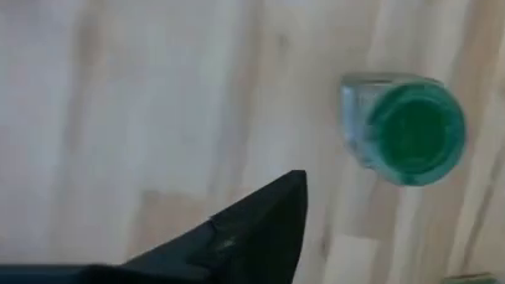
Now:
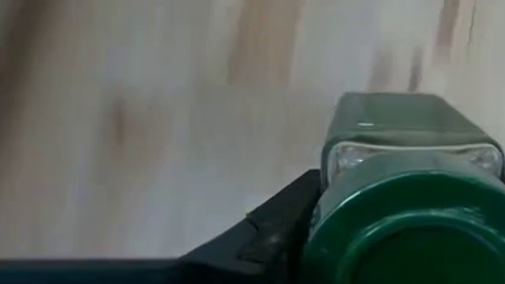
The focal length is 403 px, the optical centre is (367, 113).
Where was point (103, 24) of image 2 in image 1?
out of view
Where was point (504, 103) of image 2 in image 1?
out of view
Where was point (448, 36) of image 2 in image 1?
out of view
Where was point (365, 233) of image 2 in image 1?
moved
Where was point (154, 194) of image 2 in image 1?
out of view
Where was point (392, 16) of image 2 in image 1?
out of view
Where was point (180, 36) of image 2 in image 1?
out of view
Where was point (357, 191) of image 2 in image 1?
moved
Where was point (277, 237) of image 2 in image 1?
on the gripper
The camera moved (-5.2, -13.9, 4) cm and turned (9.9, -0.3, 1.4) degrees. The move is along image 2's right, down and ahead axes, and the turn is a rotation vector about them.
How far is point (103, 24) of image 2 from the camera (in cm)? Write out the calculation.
Match in image 1: out of view, so can't triangulate
Depth by eye ≈ 20.4 cm
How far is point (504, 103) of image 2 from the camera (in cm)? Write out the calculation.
Match in image 1: out of view, so can't triangulate
Depth by eye ≈ 24.0 cm
